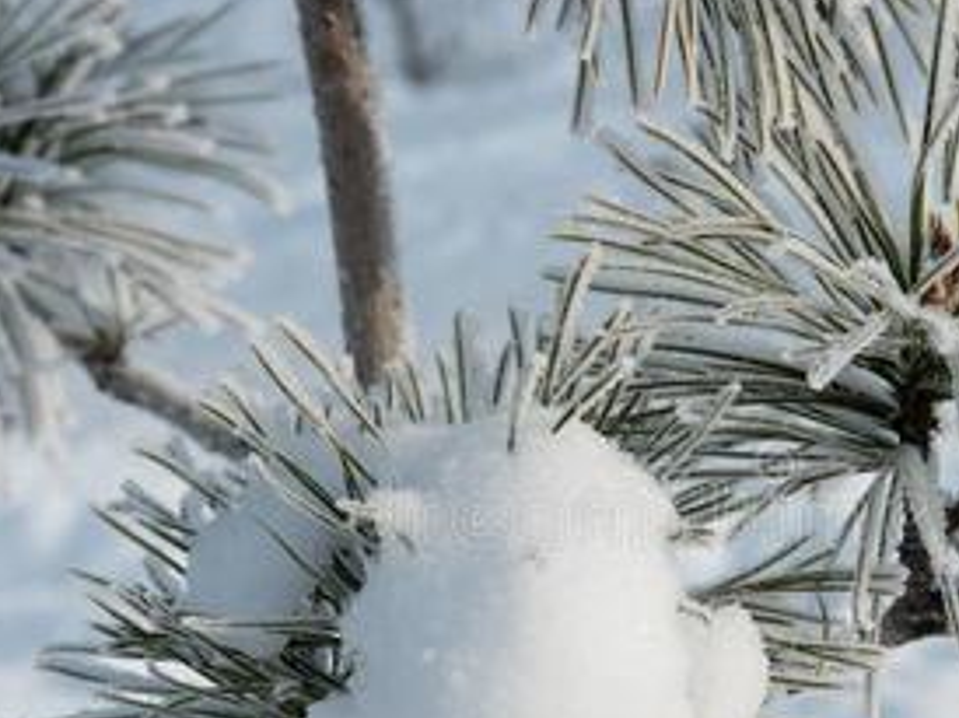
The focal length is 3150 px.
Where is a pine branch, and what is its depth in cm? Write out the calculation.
Position in the image: (155, 397)
Edge pixels: (75, 344), (243, 453)
Apparent span = sqrt((243 - 75)^2 + (453 - 344)^2) = 200 px
True span ≈ 4.7 cm
Depth = focal length * true span / apparent span = 3150 * 4.7 / 200 = 74.0 cm
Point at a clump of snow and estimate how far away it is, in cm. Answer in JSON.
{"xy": [533, 674], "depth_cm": 49.5}
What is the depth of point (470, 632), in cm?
49.6
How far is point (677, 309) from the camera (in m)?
0.55
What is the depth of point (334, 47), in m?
0.65
